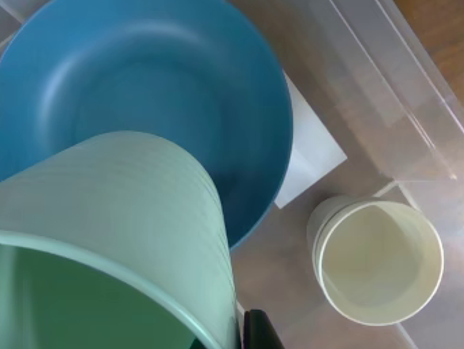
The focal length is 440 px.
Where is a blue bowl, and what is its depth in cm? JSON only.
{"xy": [139, 56], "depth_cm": 33.3}
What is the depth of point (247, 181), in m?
0.323
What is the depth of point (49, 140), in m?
0.331
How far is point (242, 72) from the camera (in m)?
0.320
